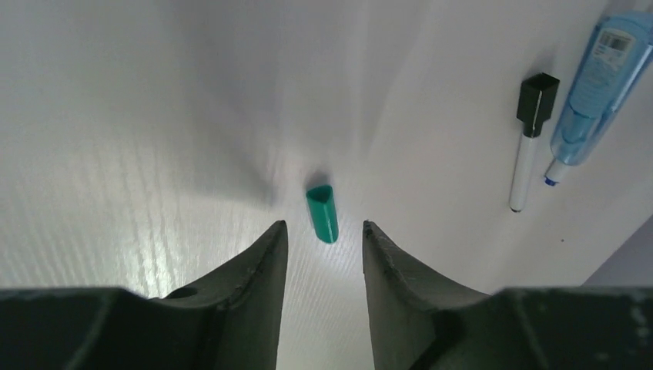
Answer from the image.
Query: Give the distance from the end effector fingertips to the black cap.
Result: approx. 12.3 centimeters
